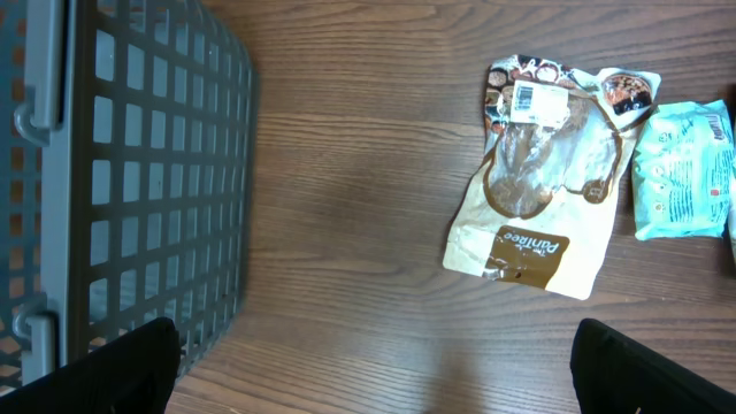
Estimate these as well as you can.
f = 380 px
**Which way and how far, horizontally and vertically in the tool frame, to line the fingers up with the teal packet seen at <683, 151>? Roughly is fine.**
The sideways and vertical offset from the gripper's axis to the teal packet seen at <683, 151> is 29 cm to the right and 3 cm down.

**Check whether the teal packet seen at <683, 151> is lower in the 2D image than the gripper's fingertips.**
No.

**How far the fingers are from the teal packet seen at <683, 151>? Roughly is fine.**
Measured from the fingertips, the teal packet seen at <683, 151> is 38 cm away.

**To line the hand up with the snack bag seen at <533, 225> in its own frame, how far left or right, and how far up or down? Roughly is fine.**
To center the snack bag seen at <533, 225> on the tool axis, the gripper moves 16 cm to the right and 11 cm down.

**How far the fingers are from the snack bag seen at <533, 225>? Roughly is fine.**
Measured from the fingertips, the snack bag seen at <533, 225> is 32 cm away.

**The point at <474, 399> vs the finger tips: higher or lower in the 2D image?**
The point at <474, 399> is lower in the 2D image.

